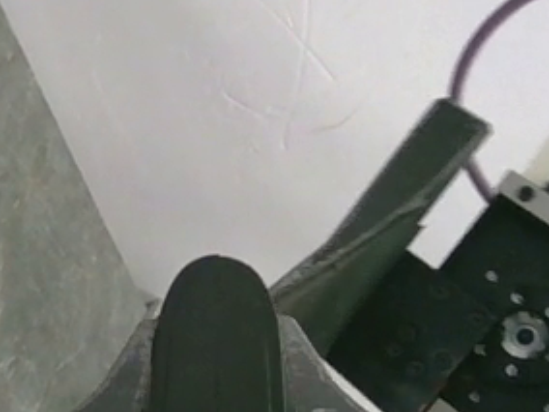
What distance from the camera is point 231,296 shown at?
8.8 cm

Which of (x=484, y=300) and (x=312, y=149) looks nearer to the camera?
(x=484, y=300)

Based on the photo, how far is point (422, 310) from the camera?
0.937 feet

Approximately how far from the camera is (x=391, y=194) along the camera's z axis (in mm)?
279

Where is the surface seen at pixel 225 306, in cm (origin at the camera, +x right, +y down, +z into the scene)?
(-0.5, 1.1, 8.7)

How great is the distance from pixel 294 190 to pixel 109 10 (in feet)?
0.806

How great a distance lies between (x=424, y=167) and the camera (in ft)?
0.938

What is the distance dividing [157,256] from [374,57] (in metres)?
0.294

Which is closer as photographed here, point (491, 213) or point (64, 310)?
point (491, 213)

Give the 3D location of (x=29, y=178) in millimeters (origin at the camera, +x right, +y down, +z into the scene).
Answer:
(-206, -22, 692)

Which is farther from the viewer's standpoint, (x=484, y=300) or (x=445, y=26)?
(x=445, y=26)

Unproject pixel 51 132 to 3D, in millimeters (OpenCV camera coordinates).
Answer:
(-207, -67, 762)

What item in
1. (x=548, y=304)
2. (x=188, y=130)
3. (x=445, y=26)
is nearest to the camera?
(x=548, y=304)

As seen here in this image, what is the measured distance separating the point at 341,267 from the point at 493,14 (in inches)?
22.14

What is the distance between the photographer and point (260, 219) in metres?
0.834

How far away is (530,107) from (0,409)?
0.528 metres

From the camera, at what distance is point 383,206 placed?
0.902ft

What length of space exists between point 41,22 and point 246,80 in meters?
0.203

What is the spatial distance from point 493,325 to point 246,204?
1.804ft

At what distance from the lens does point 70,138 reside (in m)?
0.824

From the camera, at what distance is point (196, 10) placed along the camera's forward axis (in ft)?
2.545

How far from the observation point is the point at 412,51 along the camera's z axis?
2.529 feet

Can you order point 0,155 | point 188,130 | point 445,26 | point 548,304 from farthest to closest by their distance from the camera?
1. point 188,130
2. point 445,26
3. point 0,155
4. point 548,304
